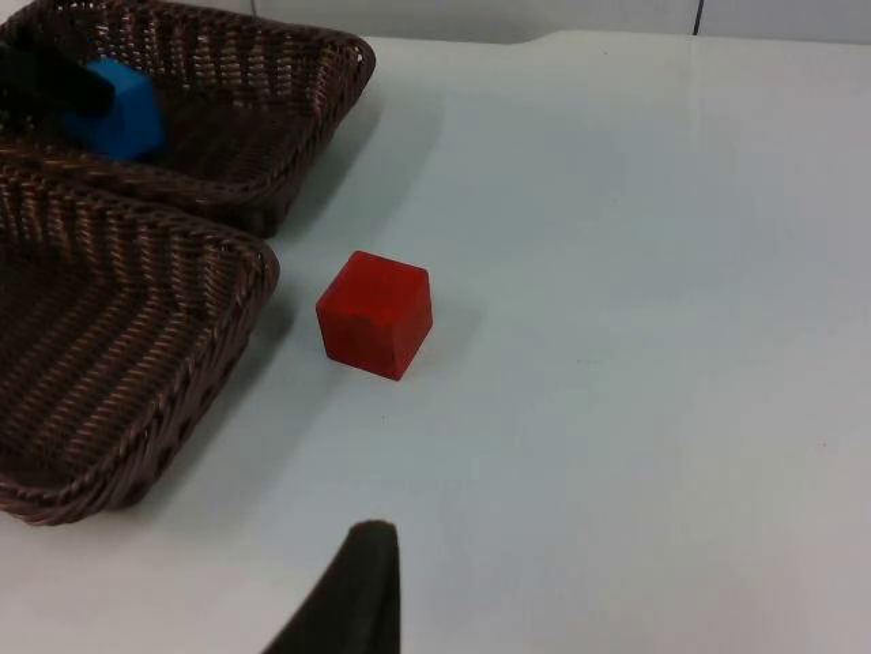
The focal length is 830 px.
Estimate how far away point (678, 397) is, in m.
0.472
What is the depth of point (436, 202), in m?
0.590
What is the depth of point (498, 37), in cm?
74.3
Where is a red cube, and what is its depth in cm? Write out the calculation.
Position in the image: (376, 314)
Edges: (357, 367), (392, 261)
Apparent size = √((392 - 357)² + (367 - 261)²) = 112 px
Actual size ≈ 6.6 cm
Distance from the camera = focal length · actual size / apparent size = 830 · 6.6 / 112 = 48.9 cm
